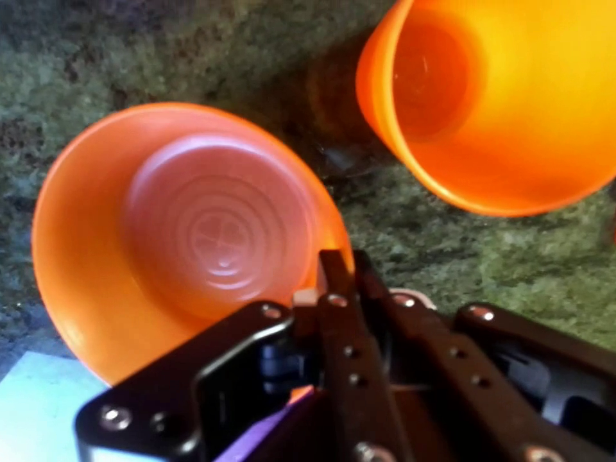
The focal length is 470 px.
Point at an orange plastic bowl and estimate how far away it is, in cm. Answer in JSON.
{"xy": [188, 220], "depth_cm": 20.2}
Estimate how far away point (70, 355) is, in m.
0.24
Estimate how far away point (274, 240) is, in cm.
20.0
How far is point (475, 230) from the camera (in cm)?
22.1
